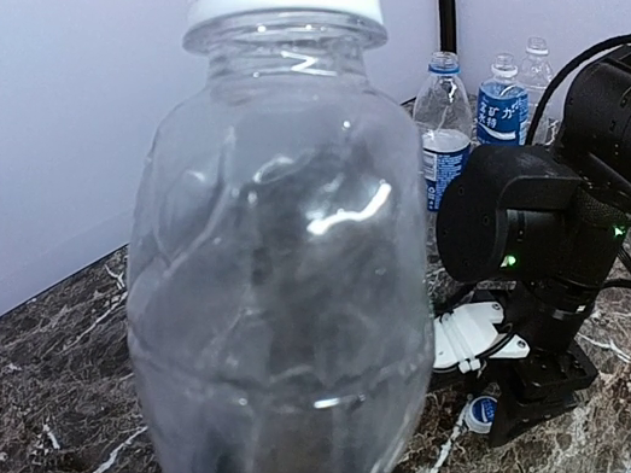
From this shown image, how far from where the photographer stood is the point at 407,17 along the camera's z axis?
0.797m

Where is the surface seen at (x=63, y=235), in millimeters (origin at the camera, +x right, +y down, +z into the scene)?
(-372, 2, 534)

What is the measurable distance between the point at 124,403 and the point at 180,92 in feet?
1.424

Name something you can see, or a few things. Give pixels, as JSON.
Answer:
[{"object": "clear ribbed bottle", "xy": [281, 292]}]

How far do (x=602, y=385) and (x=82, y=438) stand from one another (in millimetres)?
508

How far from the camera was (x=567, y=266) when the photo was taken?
0.204 metres

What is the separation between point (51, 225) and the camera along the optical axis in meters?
0.515

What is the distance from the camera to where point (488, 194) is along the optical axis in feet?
0.600

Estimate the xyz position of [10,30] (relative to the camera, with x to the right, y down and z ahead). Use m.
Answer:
(-0.375, -0.254, 0.368)

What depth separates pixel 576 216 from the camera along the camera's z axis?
0.188 meters

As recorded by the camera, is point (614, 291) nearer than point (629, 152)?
No

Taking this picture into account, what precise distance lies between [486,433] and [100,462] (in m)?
0.350

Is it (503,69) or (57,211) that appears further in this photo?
(57,211)

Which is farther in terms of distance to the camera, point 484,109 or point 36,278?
point 36,278

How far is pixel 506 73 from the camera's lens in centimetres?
41.8

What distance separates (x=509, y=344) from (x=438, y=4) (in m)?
0.874

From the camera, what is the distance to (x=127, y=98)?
0.516 m

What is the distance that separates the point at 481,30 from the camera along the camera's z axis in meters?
0.835
